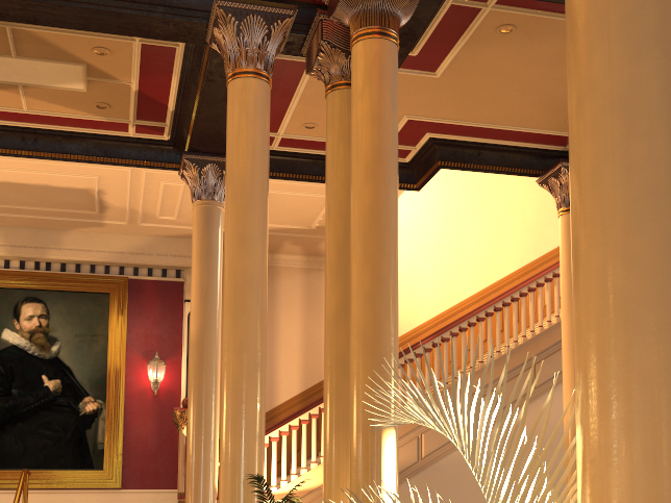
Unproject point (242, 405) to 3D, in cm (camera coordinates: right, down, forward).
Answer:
(-70, 117, 685)

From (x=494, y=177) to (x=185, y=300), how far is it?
6331mm

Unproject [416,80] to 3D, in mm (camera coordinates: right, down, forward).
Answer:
(803, -1699, 9599)

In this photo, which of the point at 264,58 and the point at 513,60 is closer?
the point at 264,58

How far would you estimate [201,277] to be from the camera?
1034 cm

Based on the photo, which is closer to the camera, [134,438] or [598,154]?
[598,154]

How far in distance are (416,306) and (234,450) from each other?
9925 mm

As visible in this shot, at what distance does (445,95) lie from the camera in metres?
9.91

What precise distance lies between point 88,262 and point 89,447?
9.79 feet

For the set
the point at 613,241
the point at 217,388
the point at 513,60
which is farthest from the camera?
the point at 217,388

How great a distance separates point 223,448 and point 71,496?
814 centimetres

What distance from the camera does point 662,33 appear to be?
163 centimetres

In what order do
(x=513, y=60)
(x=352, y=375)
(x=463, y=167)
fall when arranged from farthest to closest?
(x=463, y=167)
(x=513, y=60)
(x=352, y=375)

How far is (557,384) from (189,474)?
551 cm

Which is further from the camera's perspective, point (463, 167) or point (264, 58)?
point (463, 167)

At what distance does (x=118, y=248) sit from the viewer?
14.8 metres

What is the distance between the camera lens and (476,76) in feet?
31.2

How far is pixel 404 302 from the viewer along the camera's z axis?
16.4 m

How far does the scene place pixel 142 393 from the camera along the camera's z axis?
14.6 metres

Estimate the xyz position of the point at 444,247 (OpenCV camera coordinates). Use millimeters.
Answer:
(2009, -57, 16865)

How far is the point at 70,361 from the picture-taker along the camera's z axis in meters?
14.5

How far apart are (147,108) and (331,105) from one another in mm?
3147

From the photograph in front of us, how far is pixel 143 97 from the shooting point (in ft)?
32.7
